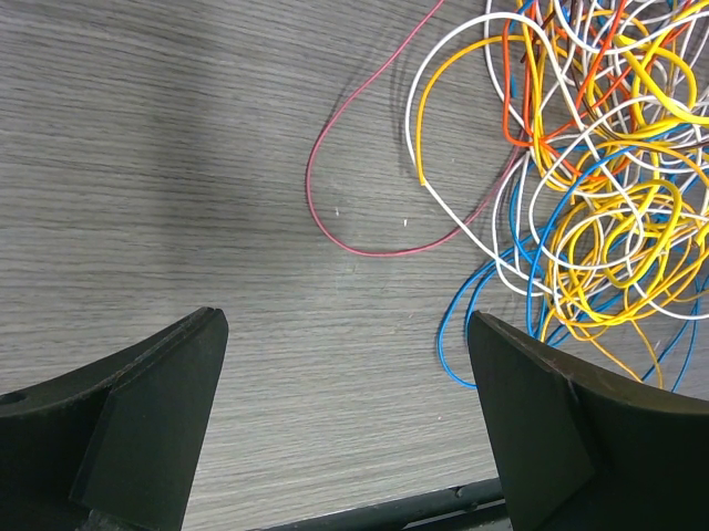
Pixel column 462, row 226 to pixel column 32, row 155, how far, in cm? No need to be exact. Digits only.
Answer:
17
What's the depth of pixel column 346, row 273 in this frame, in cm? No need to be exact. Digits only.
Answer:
20
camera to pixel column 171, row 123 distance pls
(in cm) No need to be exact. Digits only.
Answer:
15
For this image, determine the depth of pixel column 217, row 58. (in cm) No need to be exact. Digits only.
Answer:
15
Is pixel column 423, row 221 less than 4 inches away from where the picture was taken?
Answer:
No.
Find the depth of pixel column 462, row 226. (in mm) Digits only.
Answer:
211
